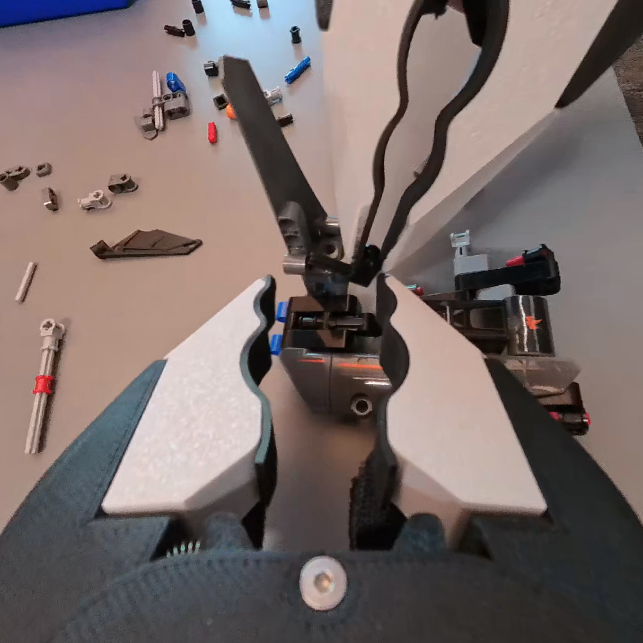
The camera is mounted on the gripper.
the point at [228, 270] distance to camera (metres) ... 0.200
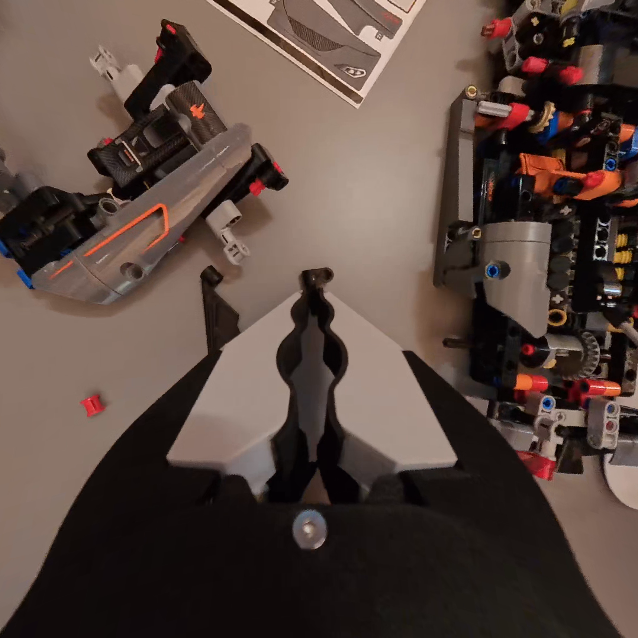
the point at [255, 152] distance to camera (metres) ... 0.121
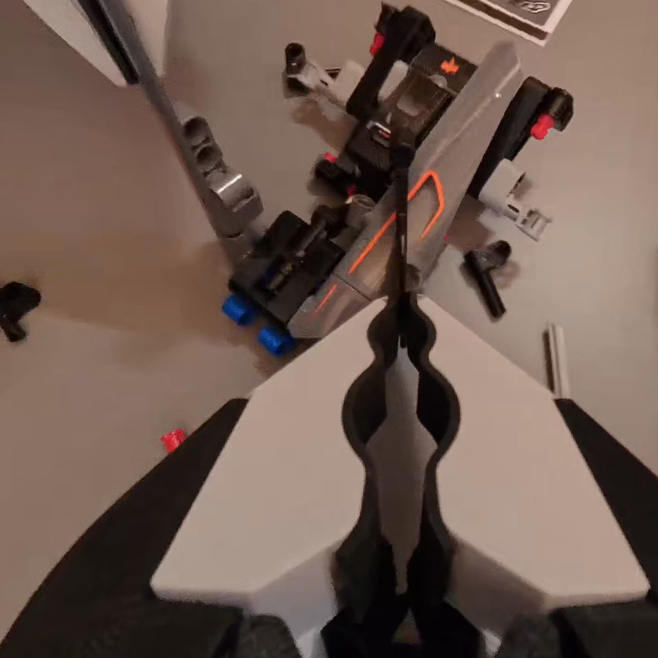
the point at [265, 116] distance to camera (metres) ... 0.205
